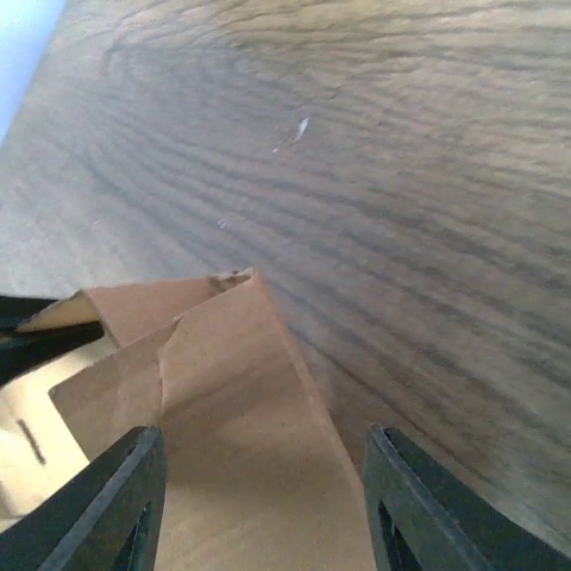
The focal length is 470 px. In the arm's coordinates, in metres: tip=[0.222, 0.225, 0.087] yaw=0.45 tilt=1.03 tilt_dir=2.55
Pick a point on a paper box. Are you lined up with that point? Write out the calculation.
Paper box: at (196, 359)
Where the gripper would land if lowered vertically: (418, 461)
Offset right in the image ≈ -0.021 m
Offset up in the image ≈ 0.023 m
Image right, in the arm's axes = (cos(yaw), sin(yaw)) = (cos(0.45), sin(0.45)) = (0.900, 0.435)
Image up, in the arm's axes = (-sin(yaw), cos(yaw)) = (-0.435, 0.900)
Move = offset right * image right + offset up * image up = -0.021 * (0.900, 0.435) + 0.023 * (-0.435, 0.900) = (-0.029, 0.012) m
New position = tip + move = (0.222, 0.225) + (-0.029, 0.012) = (0.193, 0.237) m
Length of the move = sqrt((-0.029)^2 + 0.012^2) = 0.031 m
Lined up (within 0.02 m)? 0.031 >= 0.02, so no
